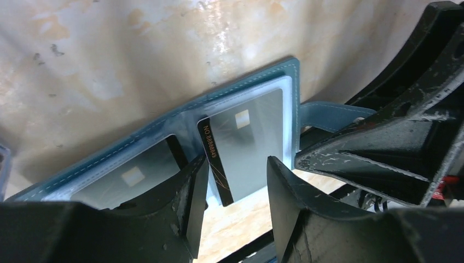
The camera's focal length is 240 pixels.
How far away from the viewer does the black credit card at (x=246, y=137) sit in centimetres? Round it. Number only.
15
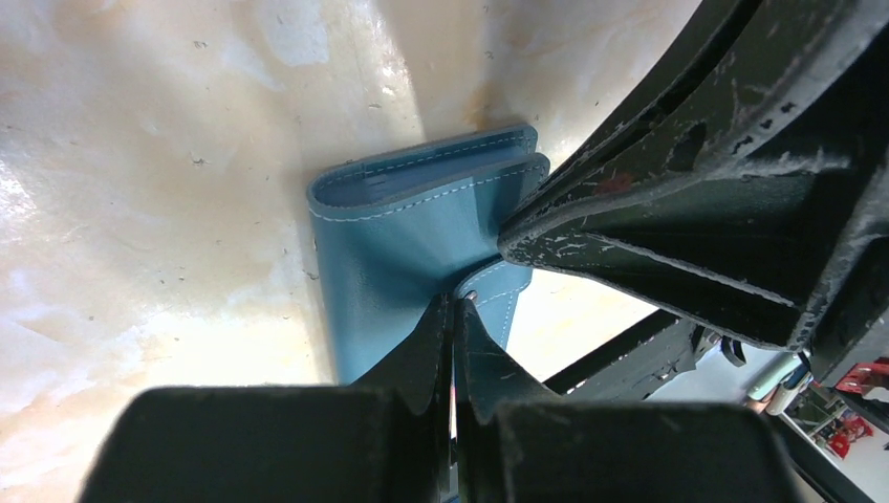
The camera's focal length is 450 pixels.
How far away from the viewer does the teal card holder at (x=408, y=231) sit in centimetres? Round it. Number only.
12
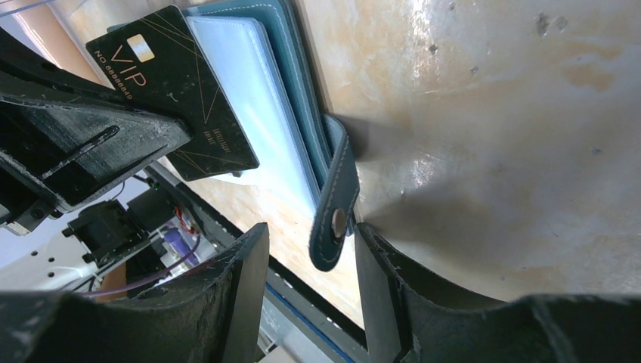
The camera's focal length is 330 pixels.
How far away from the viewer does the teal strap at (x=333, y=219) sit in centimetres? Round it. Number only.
11
